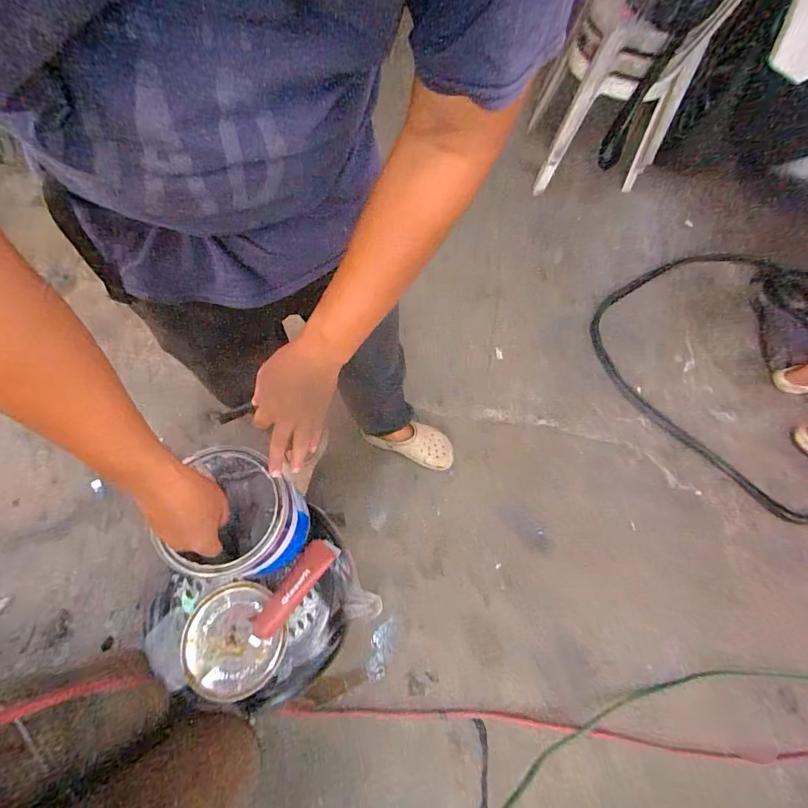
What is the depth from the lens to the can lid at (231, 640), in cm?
63.1
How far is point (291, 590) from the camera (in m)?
0.64
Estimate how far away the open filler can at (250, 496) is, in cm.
60.7
